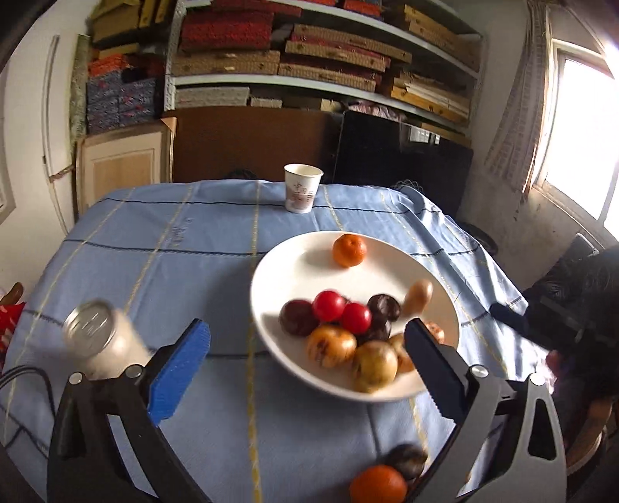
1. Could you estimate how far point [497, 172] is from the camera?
The camera is 1.112 metres from point [497, 172].
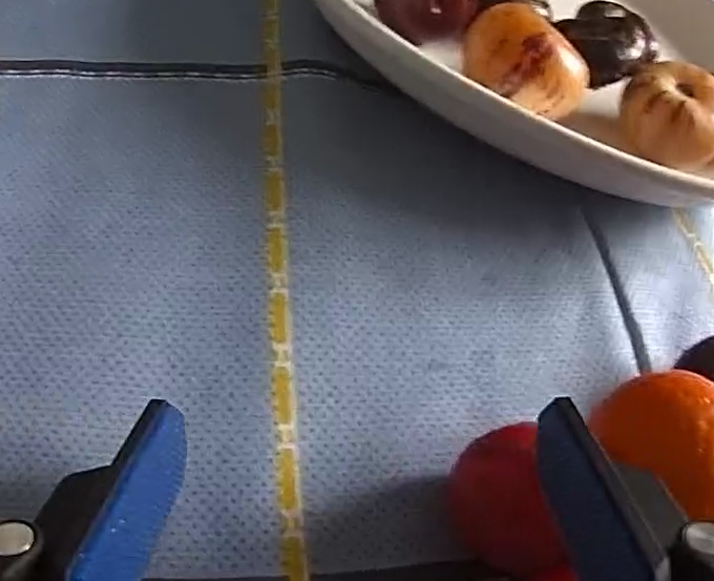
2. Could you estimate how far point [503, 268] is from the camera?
The camera is 0.189 metres from point [503, 268].
